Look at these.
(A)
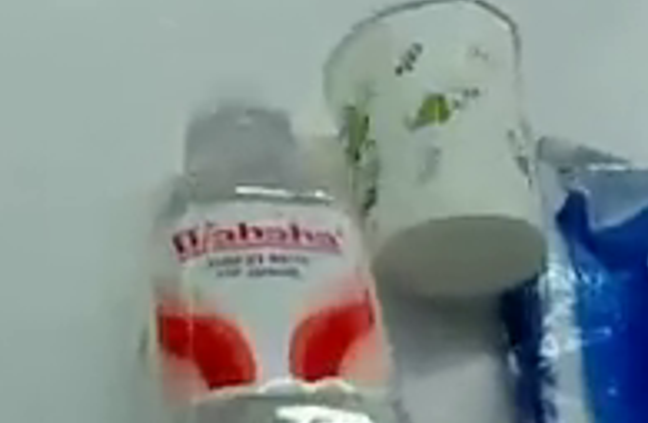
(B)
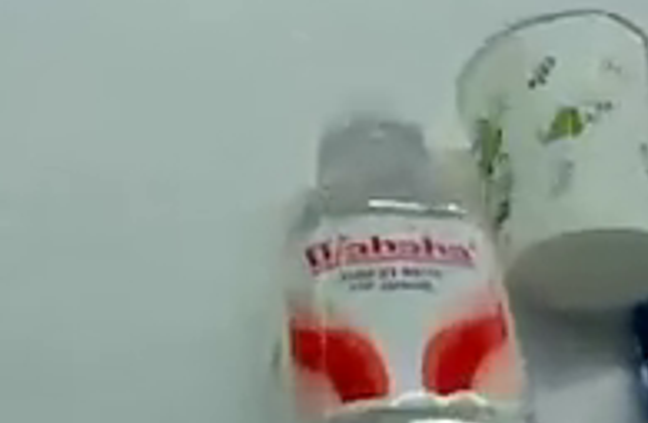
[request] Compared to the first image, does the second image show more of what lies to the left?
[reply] yes
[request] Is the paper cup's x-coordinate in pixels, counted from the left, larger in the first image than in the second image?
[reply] no
